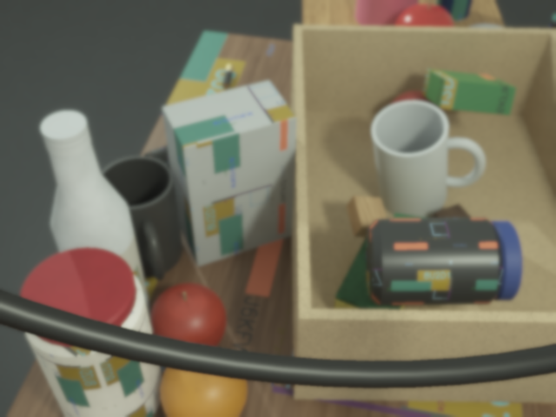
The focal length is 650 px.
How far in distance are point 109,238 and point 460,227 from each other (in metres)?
0.273

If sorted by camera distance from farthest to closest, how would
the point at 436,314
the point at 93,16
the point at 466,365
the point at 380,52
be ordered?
the point at 93,16 → the point at 380,52 → the point at 436,314 → the point at 466,365

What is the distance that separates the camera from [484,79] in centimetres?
69.3

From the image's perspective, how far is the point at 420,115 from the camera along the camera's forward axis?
25.98 inches

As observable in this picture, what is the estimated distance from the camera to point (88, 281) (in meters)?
0.452

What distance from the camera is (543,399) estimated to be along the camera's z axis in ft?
1.807

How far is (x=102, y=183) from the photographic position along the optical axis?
1.593 ft

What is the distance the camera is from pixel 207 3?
228.9 cm

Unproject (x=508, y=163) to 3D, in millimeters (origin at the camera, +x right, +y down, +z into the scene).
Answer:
(269, -52, 760)

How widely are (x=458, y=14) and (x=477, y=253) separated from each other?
0.581 meters

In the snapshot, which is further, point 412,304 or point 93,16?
point 93,16

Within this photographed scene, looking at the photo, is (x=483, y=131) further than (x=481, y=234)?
Yes

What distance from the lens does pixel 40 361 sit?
1.513 feet

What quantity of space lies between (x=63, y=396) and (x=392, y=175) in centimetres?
35.9

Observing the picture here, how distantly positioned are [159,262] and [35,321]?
368mm

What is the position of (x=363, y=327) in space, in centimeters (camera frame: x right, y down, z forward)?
(6.2, 8.6, 47.4)

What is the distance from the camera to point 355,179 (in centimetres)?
73.8
